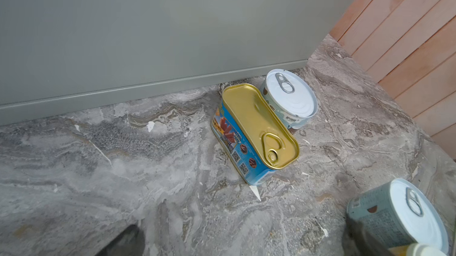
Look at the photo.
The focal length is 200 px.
Only counting the approach direction, the gold oblong tin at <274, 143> is forward of the fingertip plane by 11.8 centimetres.
From the hand's current position, the gold oblong tin is to the right.
To center on the silver-lidded can at <288, 95>, the arm must translate right.
From where the picture was taken, the silver-lidded can at <288, 95> is about 25.2 centimetres away.
